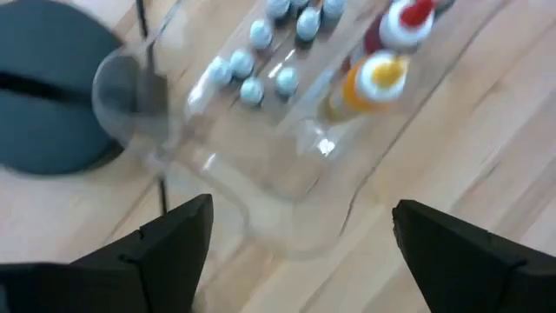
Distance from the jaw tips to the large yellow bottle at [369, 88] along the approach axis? 7.4 centimeters
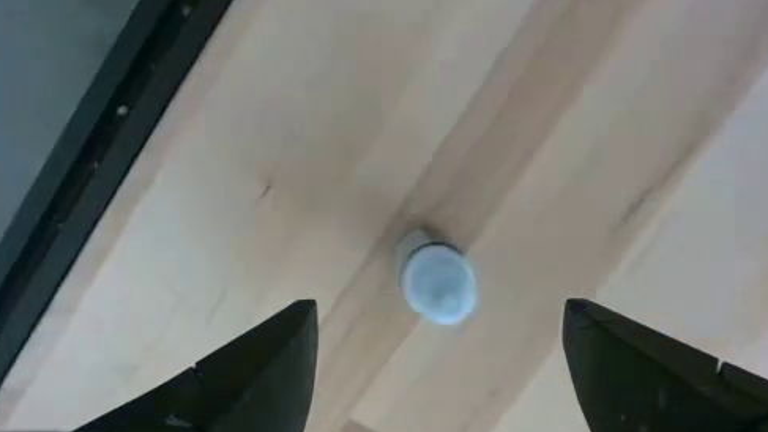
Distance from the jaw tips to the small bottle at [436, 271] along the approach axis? 2.1 centimeters
